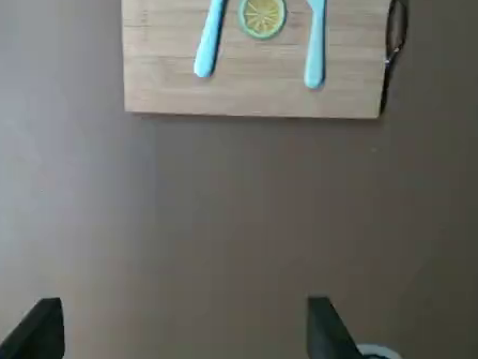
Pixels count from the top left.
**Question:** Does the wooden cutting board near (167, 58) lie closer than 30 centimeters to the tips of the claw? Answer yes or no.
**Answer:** no

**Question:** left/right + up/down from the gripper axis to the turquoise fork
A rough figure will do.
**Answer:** 1 centimeter right, 19 centimeters up

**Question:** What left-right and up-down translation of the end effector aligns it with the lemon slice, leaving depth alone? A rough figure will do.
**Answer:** 7 centimeters right, 19 centimeters up

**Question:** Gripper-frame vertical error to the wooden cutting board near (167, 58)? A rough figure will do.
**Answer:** 13 centimeters up

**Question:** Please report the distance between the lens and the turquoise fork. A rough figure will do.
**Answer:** roughly 50 centimeters

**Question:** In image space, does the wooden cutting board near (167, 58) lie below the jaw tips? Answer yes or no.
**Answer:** no

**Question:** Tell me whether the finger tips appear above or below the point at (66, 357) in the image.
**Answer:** above

